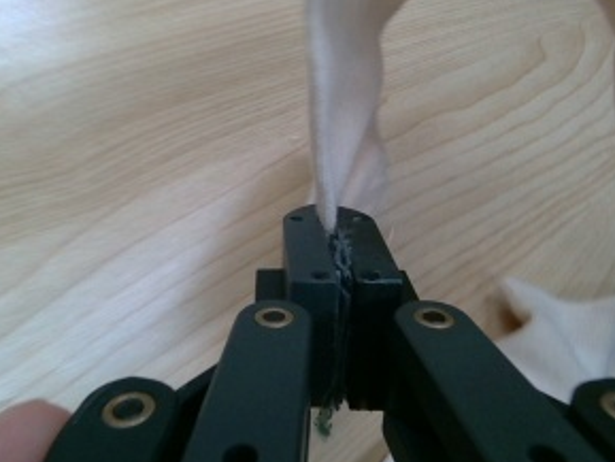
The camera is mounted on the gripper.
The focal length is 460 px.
**Question:** Depth reading at the point at x=458, y=50, in mm? No need to be exact. Leave out the unit.
**Answer:** 233

**Question:** How far is the point at x=458, y=50 from the point at x=418, y=118, in mm? No need to be exact. Leave out the unit.
**Answer:** 63

**Question:** How far is the point at x=552, y=245 from me, looking through this camera, in mm? No need to be exact. Leave out the unit.
**Answer:** 189

**Question:** Where along the depth axis is the point at x=418, y=118, counting from the camera, in mm? No need to be exact. Leave out the unit.
**Answer:** 196

**Question:** Is the camera closer to the point at x=173, y=282 than to the point at x=411, y=50? (Y/N)
**Answer:** Y.

**Question:** Camera distance of the point at x=213, y=456, in mm? No need to be exact. Leave out the unit.
**Answer:** 47

**Question:** Guess how far the point at x=484, y=158 is from the lens. (in mm) No need to be exact. Leave out the unit.
**Answer:** 200

